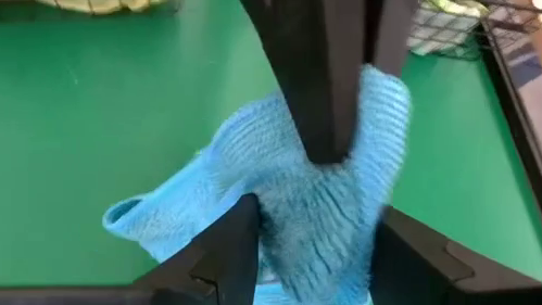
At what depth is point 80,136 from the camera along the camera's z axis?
0.320 m

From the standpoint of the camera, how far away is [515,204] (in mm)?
427

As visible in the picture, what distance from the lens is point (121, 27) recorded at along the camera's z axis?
0.379 metres

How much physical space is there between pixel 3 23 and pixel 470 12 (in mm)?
522

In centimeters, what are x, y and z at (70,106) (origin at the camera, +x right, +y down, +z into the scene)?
(-18.9, -4.3, 32.9)

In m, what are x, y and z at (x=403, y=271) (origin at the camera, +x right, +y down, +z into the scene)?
(0.028, 0.025, 0.073)

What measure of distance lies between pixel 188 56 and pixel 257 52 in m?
0.082

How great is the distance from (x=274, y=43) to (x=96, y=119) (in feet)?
0.960

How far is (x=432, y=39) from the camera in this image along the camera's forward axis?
0.462m

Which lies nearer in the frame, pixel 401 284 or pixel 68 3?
pixel 401 284

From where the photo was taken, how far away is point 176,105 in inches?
14.09

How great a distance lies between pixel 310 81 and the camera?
3.23 inches

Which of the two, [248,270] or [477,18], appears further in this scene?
[477,18]

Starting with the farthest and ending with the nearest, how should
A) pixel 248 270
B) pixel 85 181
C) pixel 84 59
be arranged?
pixel 84 59 > pixel 85 181 > pixel 248 270

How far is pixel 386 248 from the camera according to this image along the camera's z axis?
8.1 centimetres

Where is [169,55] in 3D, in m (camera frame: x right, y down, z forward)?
(-0.110, -0.105, 0.381)

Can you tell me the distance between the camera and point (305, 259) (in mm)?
98

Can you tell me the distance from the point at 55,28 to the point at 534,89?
675 mm

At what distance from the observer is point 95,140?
321mm

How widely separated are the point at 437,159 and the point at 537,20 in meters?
0.371

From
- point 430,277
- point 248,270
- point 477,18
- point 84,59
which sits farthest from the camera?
point 477,18

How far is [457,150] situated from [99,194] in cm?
40.7

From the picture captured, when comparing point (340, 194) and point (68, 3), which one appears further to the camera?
point (68, 3)
